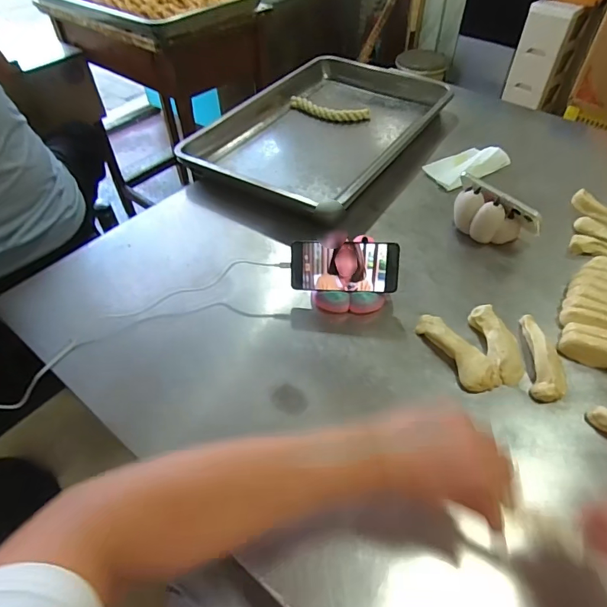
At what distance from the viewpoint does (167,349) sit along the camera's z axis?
619mm

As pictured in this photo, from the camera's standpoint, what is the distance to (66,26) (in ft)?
4.393

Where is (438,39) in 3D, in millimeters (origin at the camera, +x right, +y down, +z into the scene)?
(706, -1379, 2180)

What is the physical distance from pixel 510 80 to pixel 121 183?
1894 millimetres

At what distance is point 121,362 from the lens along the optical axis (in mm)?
596

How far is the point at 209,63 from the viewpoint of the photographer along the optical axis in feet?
3.954

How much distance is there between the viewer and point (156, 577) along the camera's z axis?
31.6cm

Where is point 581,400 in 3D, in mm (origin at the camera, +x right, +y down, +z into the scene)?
(362, 126, 547)

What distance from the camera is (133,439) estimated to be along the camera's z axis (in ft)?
1.744

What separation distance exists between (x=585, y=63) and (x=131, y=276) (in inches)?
75.86

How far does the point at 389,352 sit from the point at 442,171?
48.6 centimetres

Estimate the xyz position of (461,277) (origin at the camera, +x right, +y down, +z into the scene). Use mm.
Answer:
(261, -44, 694)

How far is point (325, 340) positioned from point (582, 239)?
0.488 meters

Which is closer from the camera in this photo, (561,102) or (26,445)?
(26,445)

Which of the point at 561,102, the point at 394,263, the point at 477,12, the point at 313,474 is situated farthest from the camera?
the point at 477,12

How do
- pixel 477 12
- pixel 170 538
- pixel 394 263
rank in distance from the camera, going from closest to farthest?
pixel 170 538 → pixel 394 263 → pixel 477 12

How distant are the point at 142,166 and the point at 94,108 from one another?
108.6cm

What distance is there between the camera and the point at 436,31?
216.9 centimetres

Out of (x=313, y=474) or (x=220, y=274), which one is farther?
(x=220, y=274)

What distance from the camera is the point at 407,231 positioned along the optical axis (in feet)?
2.610

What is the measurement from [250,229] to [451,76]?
192.1cm

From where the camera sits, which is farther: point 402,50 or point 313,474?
point 402,50

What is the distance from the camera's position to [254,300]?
2.365 feet
